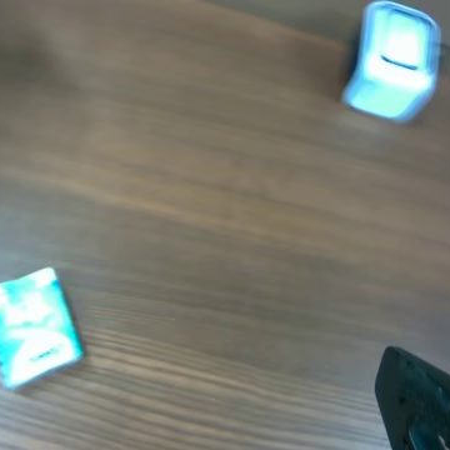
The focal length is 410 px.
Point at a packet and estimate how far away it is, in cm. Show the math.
Pixel: (31, 328)
Endpoints: (14, 280), (46, 374)
Span in pixels = √((46 - 14)² + (374 - 280)²) = 99 px
True span ≈ 7.4 cm
Distance = focal length × true span / span in pixels = 410 × 7.4 / 99 = 30.6 cm
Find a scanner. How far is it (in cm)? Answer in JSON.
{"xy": [390, 60], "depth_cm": 49.6}
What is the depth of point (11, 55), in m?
0.458
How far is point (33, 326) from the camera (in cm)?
29.6
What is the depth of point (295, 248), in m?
0.410
